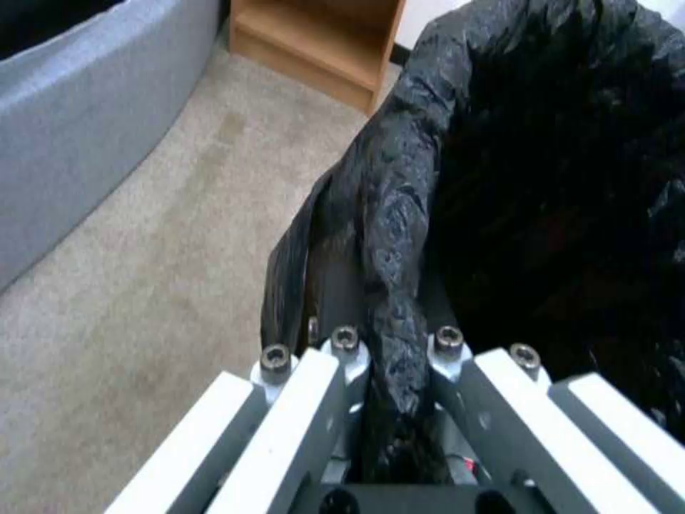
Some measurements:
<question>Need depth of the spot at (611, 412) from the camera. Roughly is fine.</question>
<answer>Somewhere near 7 cm.</answer>
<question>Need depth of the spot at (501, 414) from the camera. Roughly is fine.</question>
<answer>Somewhere near 7 cm.</answer>
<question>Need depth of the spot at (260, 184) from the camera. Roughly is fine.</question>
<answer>Somewhere near 67 cm.</answer>
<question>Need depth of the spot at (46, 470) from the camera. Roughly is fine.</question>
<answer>Somewhere near 36 cm.</answer>
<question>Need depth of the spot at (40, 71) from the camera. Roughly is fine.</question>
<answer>Somewhere near 40 cm.</answer>
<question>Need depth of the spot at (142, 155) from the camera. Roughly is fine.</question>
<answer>Somewhere near 60 cm.</answer>
